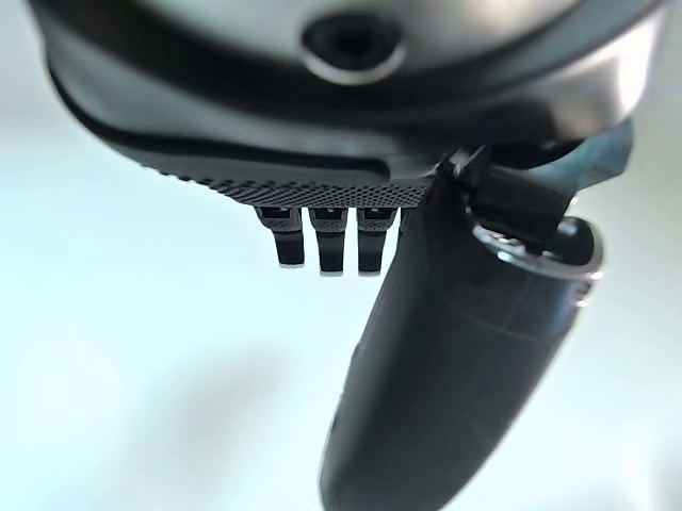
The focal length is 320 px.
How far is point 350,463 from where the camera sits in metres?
0.096

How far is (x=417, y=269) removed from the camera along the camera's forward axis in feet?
0.235

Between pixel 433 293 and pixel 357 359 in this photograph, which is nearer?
pixel 433 293

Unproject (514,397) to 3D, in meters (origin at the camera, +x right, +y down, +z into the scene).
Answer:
(0.034, 0.028, 0.069)

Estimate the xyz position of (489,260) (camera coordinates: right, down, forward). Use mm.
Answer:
(26, -1, 63)

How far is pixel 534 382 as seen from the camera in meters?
0.068

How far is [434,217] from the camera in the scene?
6.7 centimetres

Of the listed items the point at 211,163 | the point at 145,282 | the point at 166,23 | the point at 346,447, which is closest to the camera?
the point at 166,23

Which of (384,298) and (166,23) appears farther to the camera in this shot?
(384,298)

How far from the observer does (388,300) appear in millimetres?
86

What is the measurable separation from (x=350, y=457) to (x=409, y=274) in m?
0.059

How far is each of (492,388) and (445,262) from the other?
28 millimetres

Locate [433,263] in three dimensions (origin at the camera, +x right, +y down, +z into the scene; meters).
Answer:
(0.016, -0.001, 0.068)

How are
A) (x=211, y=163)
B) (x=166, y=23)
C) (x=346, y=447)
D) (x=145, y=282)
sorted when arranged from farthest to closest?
1. (x=145, y=282)
2. (x=346, y=447)
3. (x=211, y=163)
4. (x=166, y=23)

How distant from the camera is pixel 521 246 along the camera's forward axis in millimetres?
62

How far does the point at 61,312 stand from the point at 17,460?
20.6 cm

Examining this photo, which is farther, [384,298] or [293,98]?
[384,298]

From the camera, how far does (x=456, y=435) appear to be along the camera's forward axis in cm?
7.6

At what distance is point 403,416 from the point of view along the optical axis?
3.16 inches

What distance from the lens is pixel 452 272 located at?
66 mm

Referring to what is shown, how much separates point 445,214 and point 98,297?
0.608 m

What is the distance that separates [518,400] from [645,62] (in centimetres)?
7.5

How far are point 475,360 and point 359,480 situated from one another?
5.9 cm
